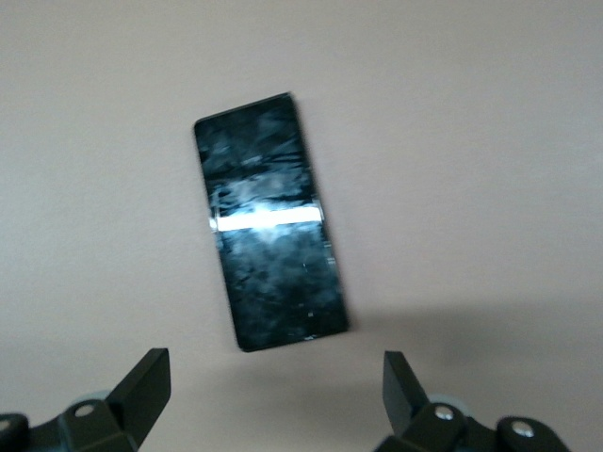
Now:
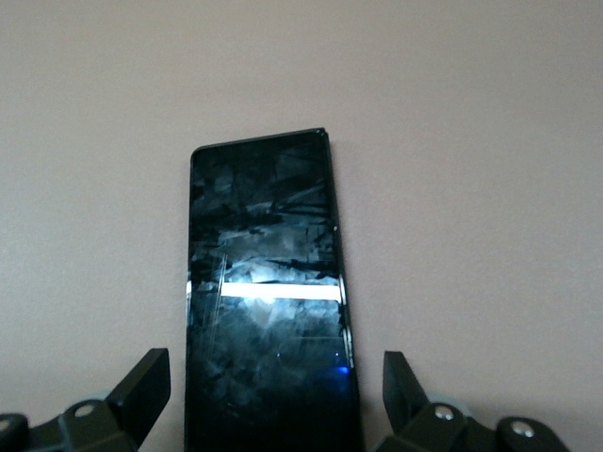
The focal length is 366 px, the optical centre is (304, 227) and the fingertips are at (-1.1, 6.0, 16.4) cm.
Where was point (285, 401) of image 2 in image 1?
[291, 286]
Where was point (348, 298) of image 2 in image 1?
[325, 215]
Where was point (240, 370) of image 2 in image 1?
[260, 272]
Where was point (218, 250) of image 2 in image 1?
[228, 196]
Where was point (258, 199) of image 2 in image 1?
[250, 154]
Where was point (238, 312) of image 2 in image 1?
[251, 236]
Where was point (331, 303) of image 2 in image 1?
[313, 221]
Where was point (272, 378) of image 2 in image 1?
[281, 274]
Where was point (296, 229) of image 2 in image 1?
[281, 173]
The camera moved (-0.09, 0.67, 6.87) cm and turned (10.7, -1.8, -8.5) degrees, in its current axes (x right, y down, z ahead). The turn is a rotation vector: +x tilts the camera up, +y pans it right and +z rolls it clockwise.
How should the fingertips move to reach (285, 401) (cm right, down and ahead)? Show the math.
Match in image 1: (291, 286)
Lens distortion: small
Without the rotation = (291, 286) rotated by (-10.7, 1.8, 8.5) degrees = (288, 357)
Disparity in y = 357 − 401 = -44 px
Pixels from centre = 357 − 227 = 130 px
Depth = (focal length × move down − pixels from centre × move ahead) / disparity = (366 × 0.67 − 130 × 6.87) / (-44) = (245.22 − 893.1) / (-44) = -647.88 / (-44) = 14.7 cm
Right of the camera = (x − centre x) × depth / focal length = (285 − 304) × 14.7 / 366 = -0.8 cm
Down from the camera = (y − centre y) × depth / focal length = (401 − 227) × 14.7 / 366 = 7.0 cm
Offset = (right, down, depth) − fingertips = (-0.8, 7.0, 14.7) − (-1.1, 6.0, 16.4) = (0.3, 1.0, -1.7) cm
If I closed now, would that point be between the fingertips? yes
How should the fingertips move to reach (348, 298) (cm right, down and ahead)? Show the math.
Match in image 1: (325, 215)
Lens distortion: small
Without the rotation = (325, 215) rotated by (-10.7, 1.8, 8.5) degrees = (333, 288)
Disparity in x = 333 − 348 = -15 px
Pixels from centre = 333 − 304 = 29 px
Depth = (focal length × move right − pixels from centre × move ahead) / disparity = (366 × (-0.09) − 29 × 6.87) / (-15) = (-32.94 − 199.23) / (-15) = -232.17 / (-15) = 15.5 cm
Right of the camera = (x − centre x) × depth / focal length = (348 − 304) × 15.5 / 366 = 1.9 cm
Down from the camera = (y − centre y) × depth / focal length = (298 − 227) × 15.5 / 366 = 3.0 cm
Offset = (right, down, depth) − fingertips = (1.9, 3.0, 15.5) − (-1.1, 6.0, 16.4) = (3.0, -3.0, -0.9) cm
If I closed now, would that point be between the fingertips? no
